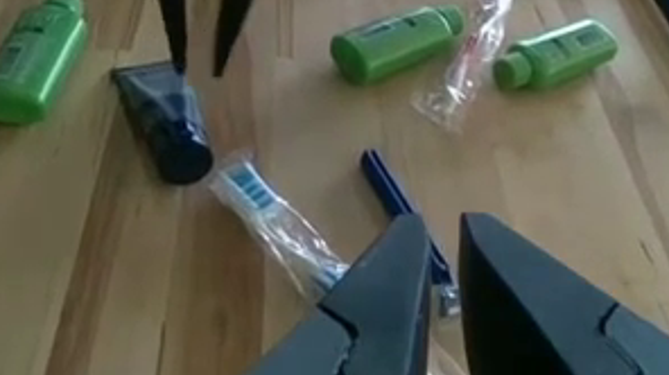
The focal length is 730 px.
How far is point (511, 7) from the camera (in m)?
0.572
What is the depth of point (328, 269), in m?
0.358
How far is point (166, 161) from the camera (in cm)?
37.2
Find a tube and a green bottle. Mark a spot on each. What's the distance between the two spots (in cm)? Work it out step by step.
Tube: pixel (154, 91), depth ≈ 40.3 cm
Green bottle: pixel (19, 89), depth ≈ 38.2 cm
Difference in the image plane ≈ 6.5 cm
Depth difference = 40.3 - 38.2 = 2.1 cm
Total distance = √(difference in the image plane² + depth difference²) = √(6.5² + 2.1²) = 6.8 cm
